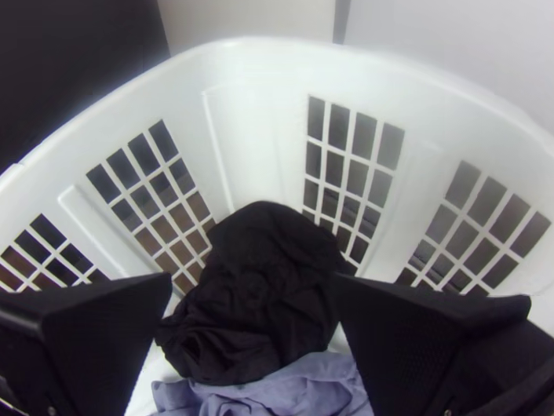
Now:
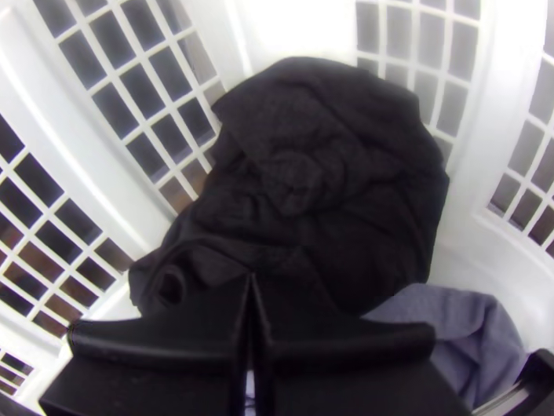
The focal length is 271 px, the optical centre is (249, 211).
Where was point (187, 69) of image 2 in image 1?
[191, 214]
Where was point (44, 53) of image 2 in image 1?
[101, 213]
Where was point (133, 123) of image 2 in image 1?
[159, 247]
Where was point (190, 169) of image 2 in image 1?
[192, 267]
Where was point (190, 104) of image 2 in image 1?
[193, 233]
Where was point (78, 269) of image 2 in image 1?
hidden
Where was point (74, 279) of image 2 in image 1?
hidden
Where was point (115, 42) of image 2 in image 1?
[148, 204]
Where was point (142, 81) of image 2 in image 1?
[164, 224]
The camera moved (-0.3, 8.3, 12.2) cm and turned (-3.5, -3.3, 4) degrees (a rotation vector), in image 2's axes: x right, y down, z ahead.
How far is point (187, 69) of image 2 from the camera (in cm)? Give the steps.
Same point in image 1: (191, 214)
Lens distortion: too large to triangulate
Estimated depth: about 16.1 cm
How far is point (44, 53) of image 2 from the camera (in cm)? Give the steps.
Same point in image 1: (101, 213)
Lens distortion: too large to triangulate
Estimated depth: about 9.5 cm
